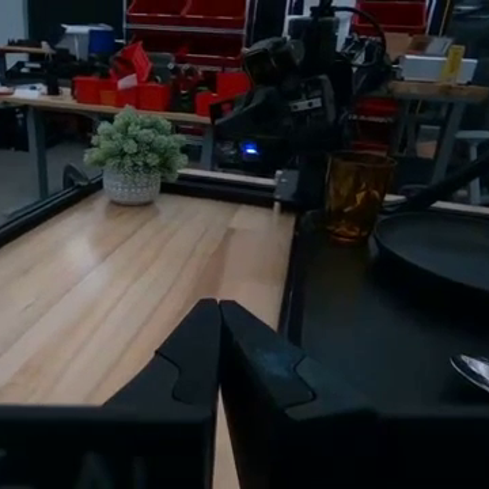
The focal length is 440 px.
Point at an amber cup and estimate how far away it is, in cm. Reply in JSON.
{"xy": [360, 170], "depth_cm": 58.3}
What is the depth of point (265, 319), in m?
0.418
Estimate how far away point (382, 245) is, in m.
0.534
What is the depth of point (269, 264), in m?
0.538
